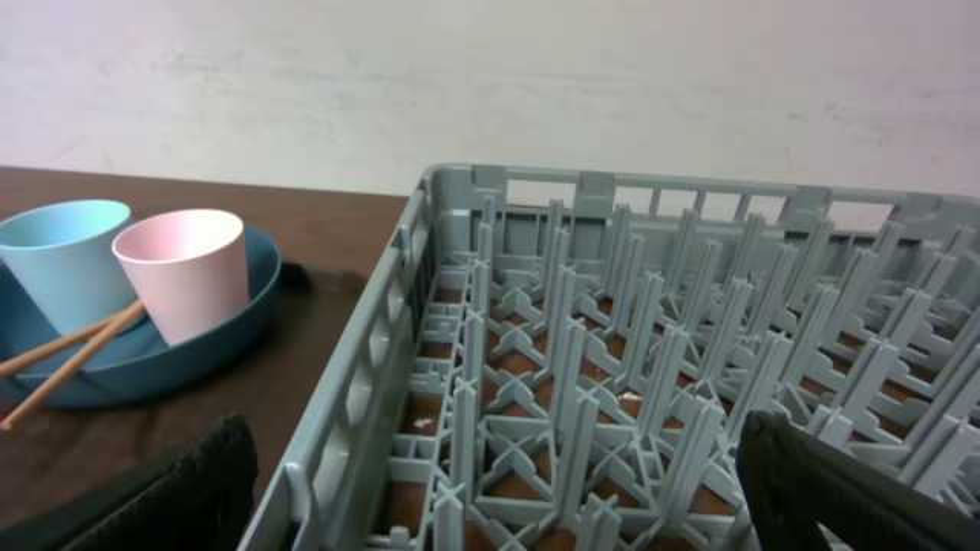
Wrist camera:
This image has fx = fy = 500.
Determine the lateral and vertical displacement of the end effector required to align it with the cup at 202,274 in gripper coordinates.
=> 7.0 in to the left and 2.3 in down.
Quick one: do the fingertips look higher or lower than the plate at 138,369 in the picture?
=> Lower.
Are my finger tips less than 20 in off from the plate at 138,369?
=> Yes.
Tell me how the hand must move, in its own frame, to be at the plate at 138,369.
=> 7.9 in to the left, 3.8 in down and 6.4 in forward.
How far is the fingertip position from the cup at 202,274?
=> About 11.0 in.
